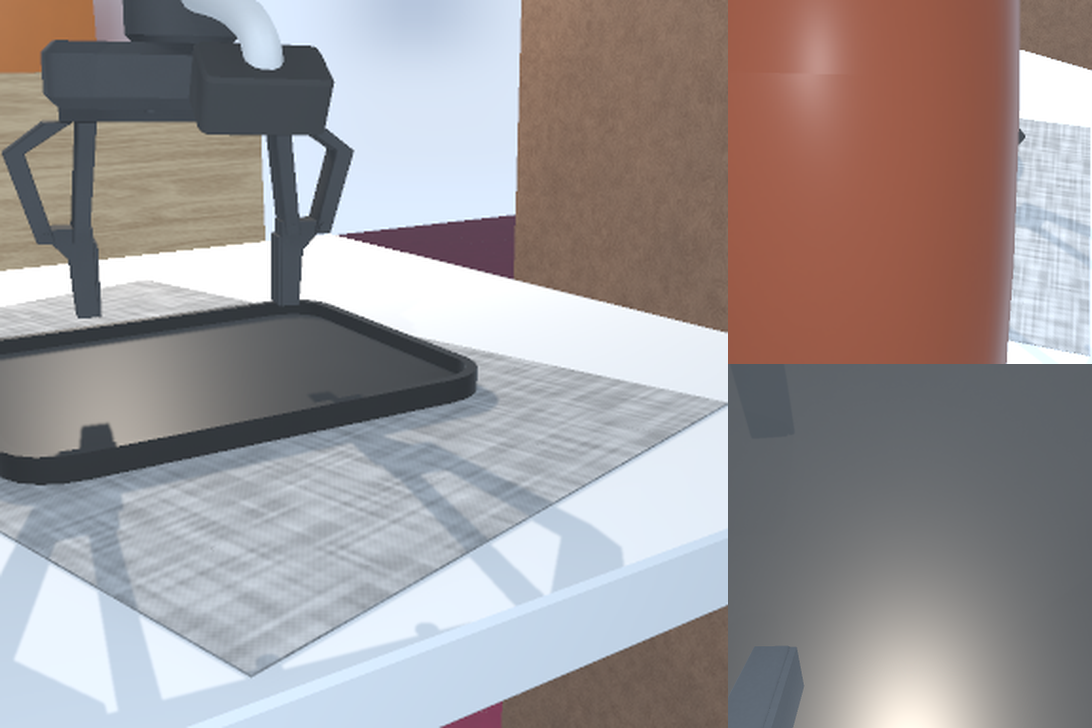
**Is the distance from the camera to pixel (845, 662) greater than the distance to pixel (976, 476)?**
Yes.

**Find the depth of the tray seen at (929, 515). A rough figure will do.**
14 cm.

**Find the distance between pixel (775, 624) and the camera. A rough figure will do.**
16 cm.

